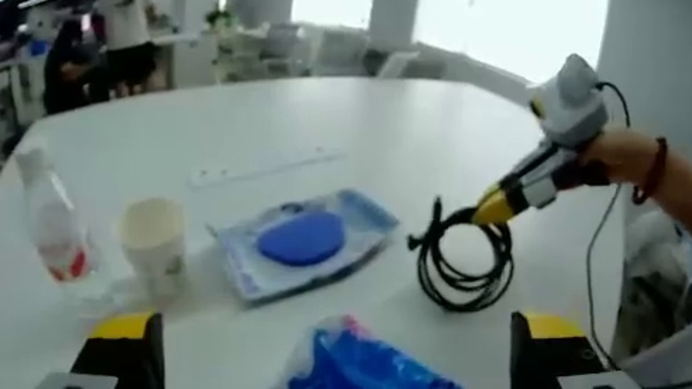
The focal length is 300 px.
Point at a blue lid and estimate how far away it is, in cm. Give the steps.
Location: (302, 243)
Edges: (258, 238), (344, 238)
Span in pixels = 344 − 258 = 86 px
Physical span ≈ 10.0 cm
Depth = focal length × physical span / span in pixels = 300 × 10.0 / 86 = 34.9 cm
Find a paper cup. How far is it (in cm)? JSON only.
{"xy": [157, 247], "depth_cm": 20.8}
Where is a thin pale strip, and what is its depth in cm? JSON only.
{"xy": [260, 165], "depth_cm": 49.1}
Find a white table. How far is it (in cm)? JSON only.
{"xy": [337, 134], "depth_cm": 65.0}
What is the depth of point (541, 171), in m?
0.235
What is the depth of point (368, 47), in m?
2.435
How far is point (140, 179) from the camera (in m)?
0.405
